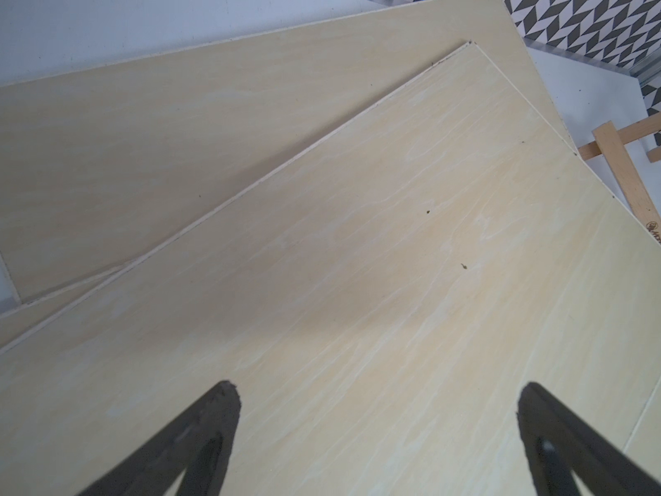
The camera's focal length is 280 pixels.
Per the end effector's camera, does it need to go up or down to point at the pale plywood board at 102,156?
Answer:
up
How far in front of the tool tip does the pale plywood board at 102,156 sit along the tool axis, ignoring sideways offset? (in millimetres)
Answer:
138
does the tool need to go right to center on the pale plywood board at 102,156
(yes/no)
Answer:
no
